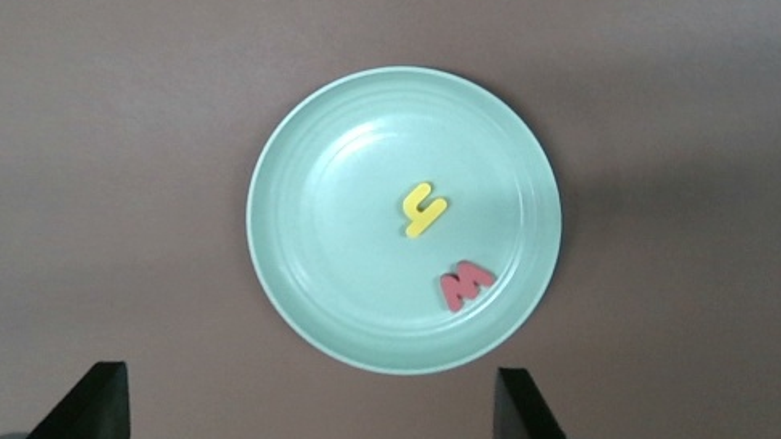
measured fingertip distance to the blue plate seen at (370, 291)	26.0 cm.
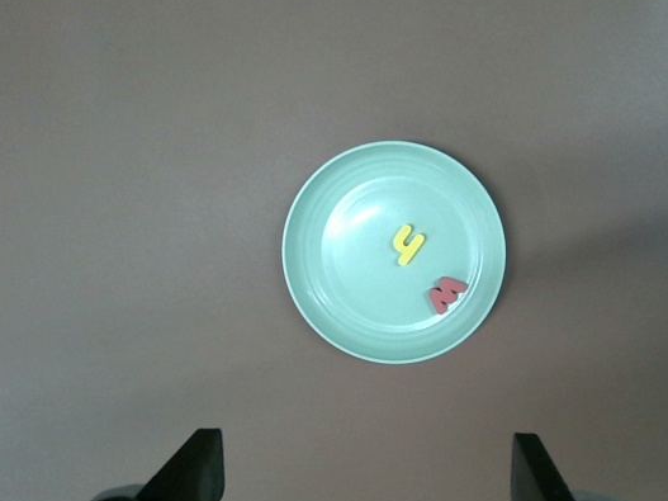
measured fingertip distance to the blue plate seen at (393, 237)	30.1 cm.
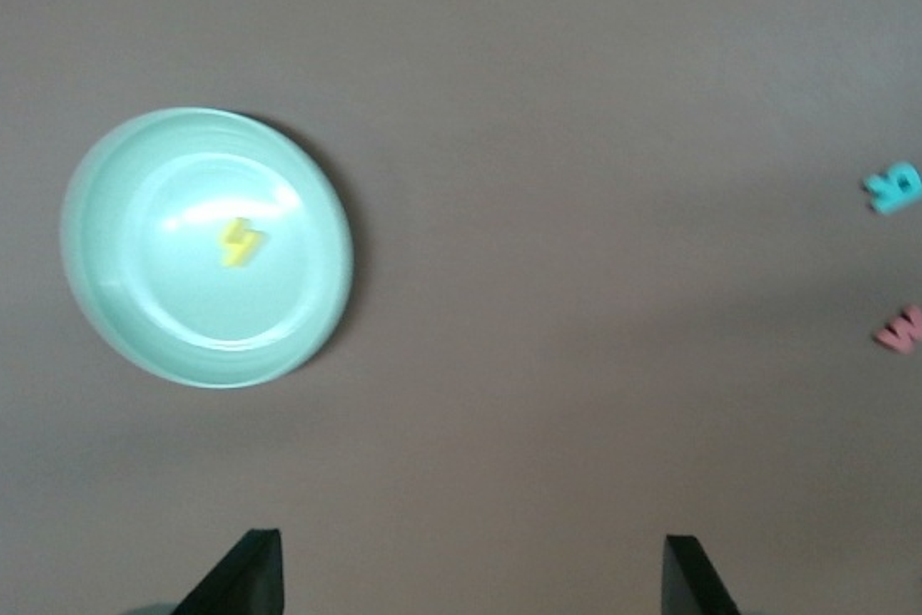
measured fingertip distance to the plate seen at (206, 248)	39.5 cm.
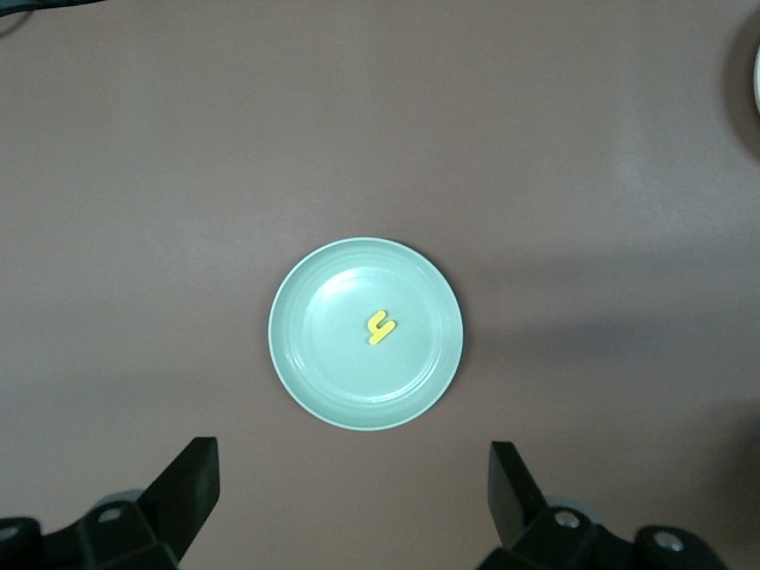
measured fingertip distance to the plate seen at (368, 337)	32.4 cm.
